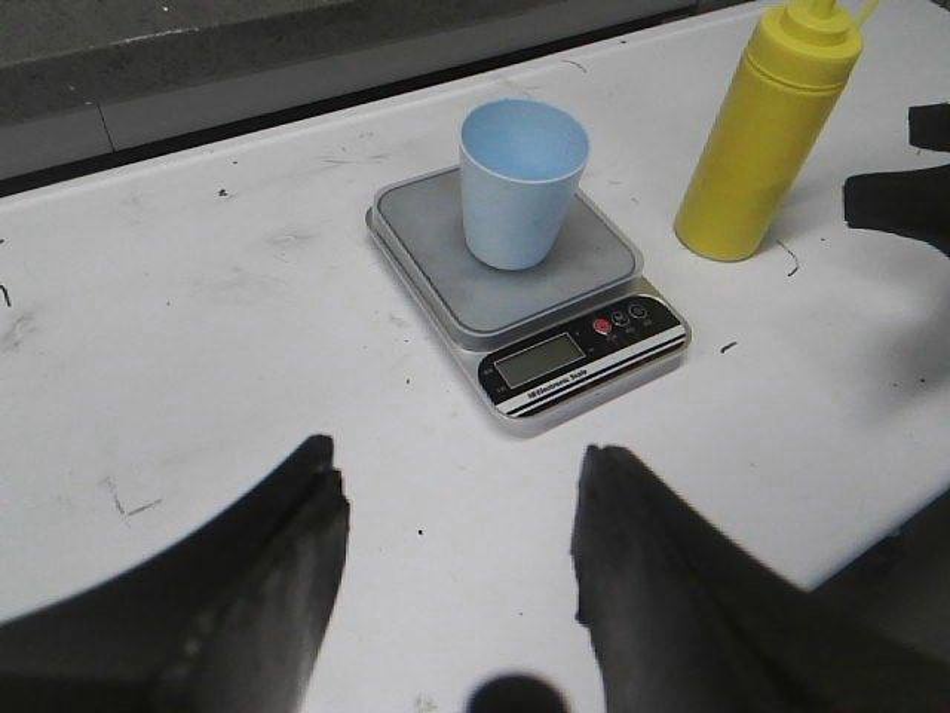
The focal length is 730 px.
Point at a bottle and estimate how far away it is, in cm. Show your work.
Pixel: (806, 43)
Endpoints: (725, 99), (814, 140)
Size in pixels = √((814 - 725)² + (140 - 99)²) = 98 px
True size ≈ 6.0 cm
Distance from the camera = focal length × true size / size in pixels = 730 × 6.0 / 98 = 44.7 cm
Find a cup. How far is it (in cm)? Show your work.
Pixel: (526, 149)
Endpoints: (524, 100), (524, 268)
Size in pixels = 268 - 100 = 168 px
True size ≈ 10.0 cm
Distance from the camera = focal length × true size / size in pixels = 730 × 10.0 / 168 = 43.5 cm
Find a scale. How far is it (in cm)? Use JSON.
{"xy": [561, 334], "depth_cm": 44.9}
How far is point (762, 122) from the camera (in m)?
0.449
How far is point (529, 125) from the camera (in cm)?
44.1
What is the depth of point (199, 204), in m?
0.531
